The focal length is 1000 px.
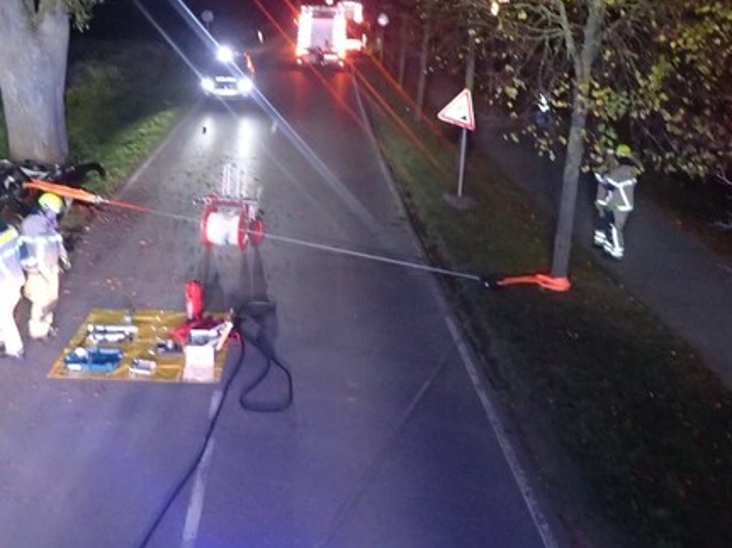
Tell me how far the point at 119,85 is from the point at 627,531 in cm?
2612

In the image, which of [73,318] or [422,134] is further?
[422,134]

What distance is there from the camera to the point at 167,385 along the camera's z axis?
9434 millimetres

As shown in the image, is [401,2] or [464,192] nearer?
[464,192]

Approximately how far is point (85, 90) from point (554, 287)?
1900 cm

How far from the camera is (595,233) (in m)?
15.3

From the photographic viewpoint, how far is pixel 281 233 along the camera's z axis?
594 inches

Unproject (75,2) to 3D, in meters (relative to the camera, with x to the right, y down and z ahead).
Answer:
(-5.14, -4.82, 17.27)

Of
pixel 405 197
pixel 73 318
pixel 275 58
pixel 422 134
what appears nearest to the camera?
pixel 73 318

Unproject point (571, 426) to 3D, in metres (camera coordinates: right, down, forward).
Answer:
(1.76, 1.32, 8.95)

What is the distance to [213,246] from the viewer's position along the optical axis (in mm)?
13022

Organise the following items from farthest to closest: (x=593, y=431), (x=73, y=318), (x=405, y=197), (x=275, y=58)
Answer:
(x=275, y=58) → (x=405, y=197) → (x=73, y=318) → (x=593, y=431)

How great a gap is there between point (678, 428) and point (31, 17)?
13295mm

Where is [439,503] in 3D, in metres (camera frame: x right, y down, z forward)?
(0.54, 1.72, 7.66)

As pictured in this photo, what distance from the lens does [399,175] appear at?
20.0 m

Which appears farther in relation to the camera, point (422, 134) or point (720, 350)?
point (422, 134)

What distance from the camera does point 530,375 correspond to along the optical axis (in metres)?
10.0

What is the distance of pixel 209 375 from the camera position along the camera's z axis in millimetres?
9652

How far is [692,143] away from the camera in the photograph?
1117 centimetres

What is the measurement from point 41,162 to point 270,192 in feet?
14.0

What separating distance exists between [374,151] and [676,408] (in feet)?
46.3

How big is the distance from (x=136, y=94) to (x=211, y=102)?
2.37 meters

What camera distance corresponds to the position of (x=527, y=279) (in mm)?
12965
